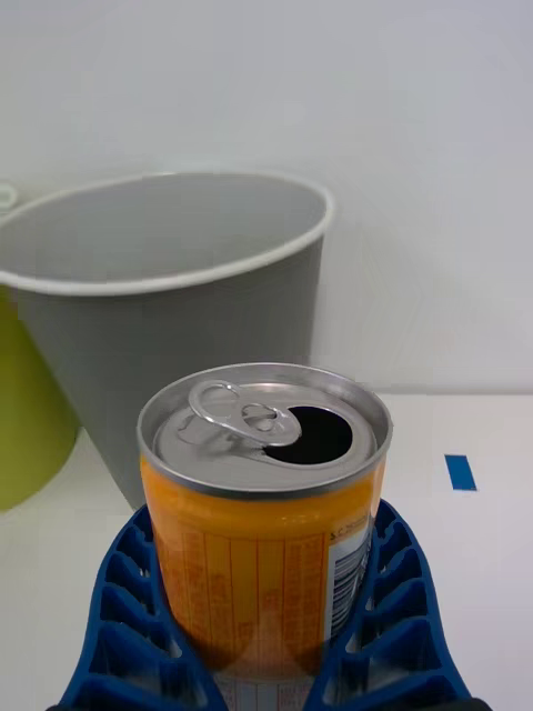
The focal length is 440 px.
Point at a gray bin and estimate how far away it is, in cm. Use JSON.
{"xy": [167, 323], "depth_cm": 19.9}
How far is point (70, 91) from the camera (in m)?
0.321
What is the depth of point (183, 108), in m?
0.322
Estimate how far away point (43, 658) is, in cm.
27.7
